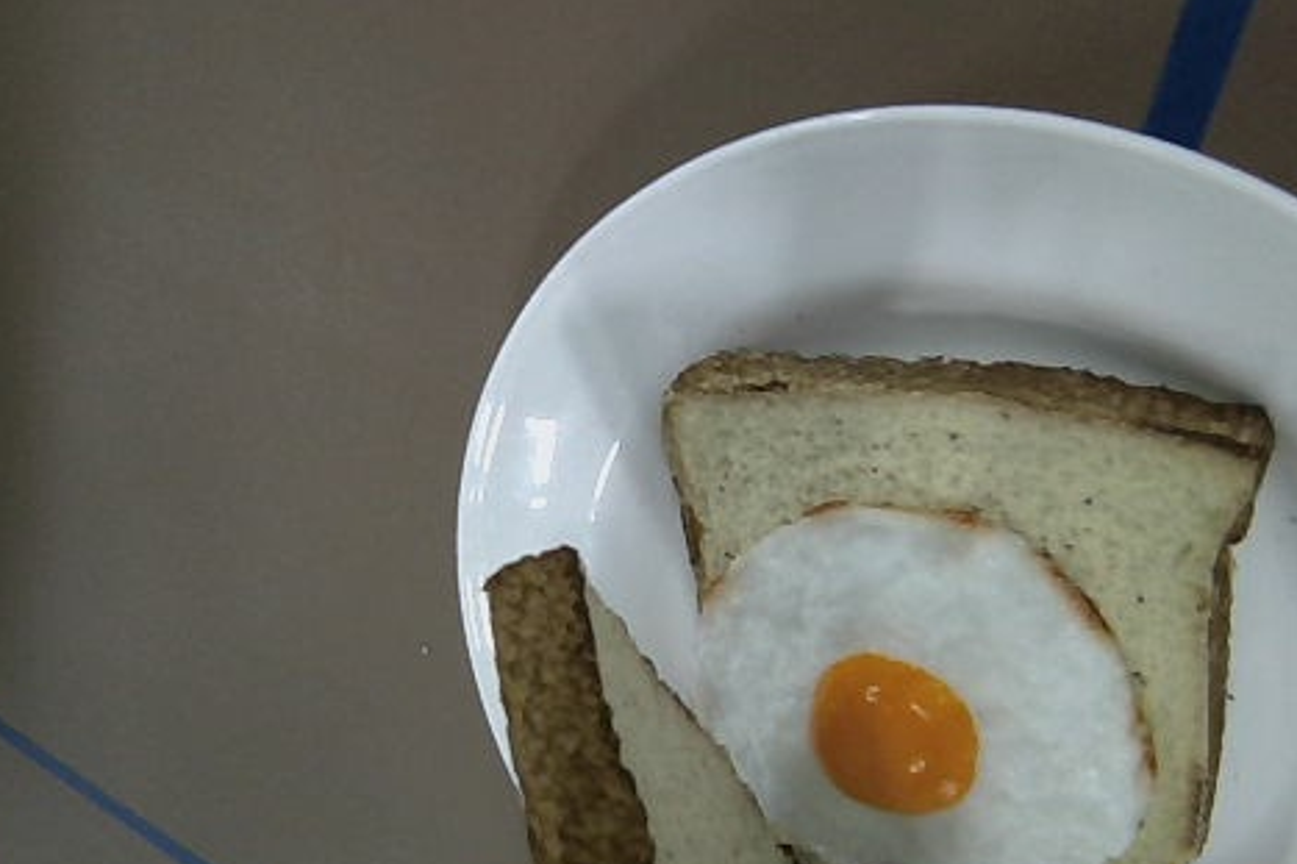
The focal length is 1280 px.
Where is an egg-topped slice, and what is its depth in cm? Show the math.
Location: (915, 698)
Opposite edges: (701, 704), (1134, 704)
Span in pixels = 1134 − 701 = 433 px
True span ≈ 8.8 cm
Distance = focal length × true span ÷ span in pixels = 1280 × 8.8 ÷ 433 = 26.0 cm
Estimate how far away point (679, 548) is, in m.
0.286
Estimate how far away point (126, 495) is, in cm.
42.4
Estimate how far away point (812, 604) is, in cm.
25.6
